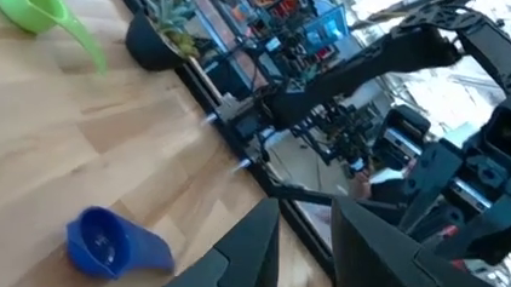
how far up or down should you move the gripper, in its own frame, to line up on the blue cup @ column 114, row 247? down 12.4 centimeters
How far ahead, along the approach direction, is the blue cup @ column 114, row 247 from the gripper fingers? 16.7 centimeters
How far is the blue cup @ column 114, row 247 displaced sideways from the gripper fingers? left 13.7 centimeters
